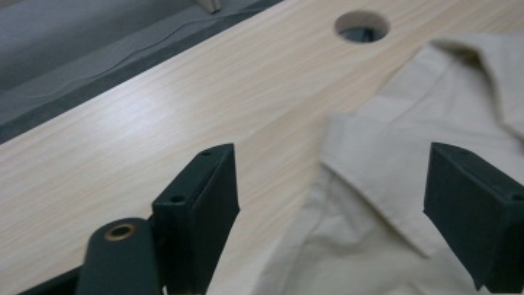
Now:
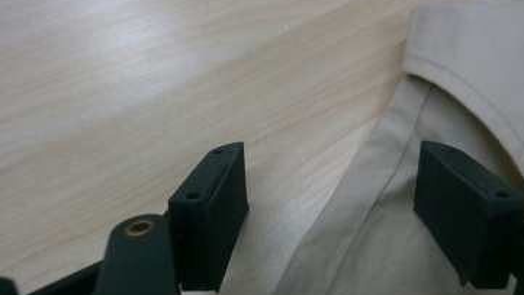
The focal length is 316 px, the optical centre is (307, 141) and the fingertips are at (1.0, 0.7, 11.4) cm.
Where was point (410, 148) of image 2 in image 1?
[328, 206]
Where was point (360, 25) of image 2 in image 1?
[299, 124]
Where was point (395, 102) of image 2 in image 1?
[316, 178]
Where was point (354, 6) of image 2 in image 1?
[295, 111]
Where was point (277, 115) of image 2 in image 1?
[246, 193]
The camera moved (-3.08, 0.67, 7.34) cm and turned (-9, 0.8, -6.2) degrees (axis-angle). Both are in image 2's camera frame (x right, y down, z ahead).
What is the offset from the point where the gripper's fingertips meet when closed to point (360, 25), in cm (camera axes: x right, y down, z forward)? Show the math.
Same point in image 1: (299, 124)
Lens distortion: small
Corrected for the turn = (299, 124) rotated by (9, -0.8, 6.2) degrees = (299, 72)
Disparity in x = 299 - 360 = -61 px
Pixels from centre = 299 - 307 = -8 px
Depth = (focal length × move right - pixels from centre × move ahead) / disparity = (316 × (-3.08) - (-8) × 7.34) / (-61) = (-973.28 - (-58.72)) / (-61) = -914.56 / (-61) = 15.0 cm
Right of the camera = (x - centre x) × depth / focal length = (360 - 307) × 15.0 / 316 = 2.5 cm
Down from the camera = (y - centre y) × depth / focal length = (25 - 141) × 15.0 / 316 = -5.5 cm
Offset = (right, down, depth) - fingertips = (2.5, -5.5, 15.0) - (1.0, 0.7, 11.4) = (1.5, -6.2, 3.6) cm
If I closed now, would that point be between the fingertips? no
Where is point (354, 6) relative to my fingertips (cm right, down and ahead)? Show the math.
Same point in image 1: (295, 111)
Lens distortion: small
Corrected for the turn = (295, 111) rotated by (9, -0.8, 6.2) degrees = (296, 58)
Disparity in x = 296 - 354 = -58 px
Pixels from centre = 296 - 307 = -11 px
Depth = (focal length × move right - pixels from centre × move ahead) / disparity = (316 × (-3.08) - (-11) × 7.34) / (-58) = (-973.28 - (-80.74)) / (-58) = -892.54 / (-58) = 15.4 cm
Right of the camera = (x - centre x) × depth / focal length = (354 - 307) × 15.4 / 316 = 2.3 cm
Down from the camera = (y - centre y) × depth / focal length = (6 - 141) × 15.4 / 316 = -6.6 cm
Offset = (right, down, depth) - fingertips = (2.3, -6.6, 15.4) - (1.0, 0.7, 11.4) = (1.3, -7.3, 4.0) cm
If I closed now, would that point be between the fingertips? no
